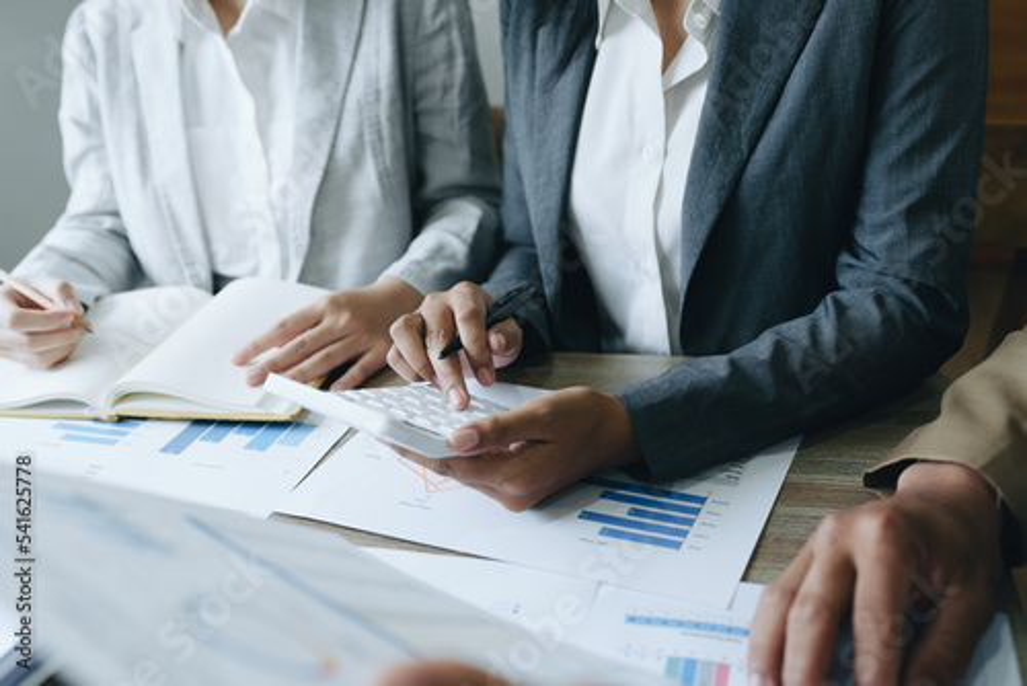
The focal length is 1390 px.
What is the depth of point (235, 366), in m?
0.977
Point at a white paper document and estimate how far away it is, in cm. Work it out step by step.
Location: (563, 524)
Endpoints: (288, 500), (756, 537)
Size in the image = sqrt((756 - 288)^2 + (537 - 500)^2) = 469 px
Actual size: about 27.2 cm
Distance = focal length * actual size / size in the image = 1390 * 27.2 / 469 = 80.6 cm
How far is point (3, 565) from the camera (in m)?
0.677
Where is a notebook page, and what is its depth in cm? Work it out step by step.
Location: (214, 350)
Endpoints: (116, 407), (311, 286)
Size in the image = sqrt((311 - 116)^2 + (407 - 286)^2) = 229 px
Actual size: about 16.3 cm
Distance = focal length * actual size / size in the image = 1390 * 16.3 / 229 = 98.9 cm
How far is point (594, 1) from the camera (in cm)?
102.7
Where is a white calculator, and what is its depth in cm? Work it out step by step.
Location: (391, 411)
Endpoints: (265, 389), (504, 411)
Size in the image = sqrt((504 - 265)^2 + (411 - 389)^2) = 240 px
Actual size: about 14.2 cm
Distance = focal length * actual size / size in the image = 1390 * 14.2 / 240 = 82.2 cm
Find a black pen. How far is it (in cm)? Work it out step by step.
Location: (496, 315)
Endpoints: (440, 358), (533, 286)
Size in the image = sqrt((533 - 440)^2 + (358 - 286)^2) = 118 px
Actual size: about 8.3 cm
Distance = focal length * actual size / size in the image = 1390 * 8.3 / 118 = 97.8 cm
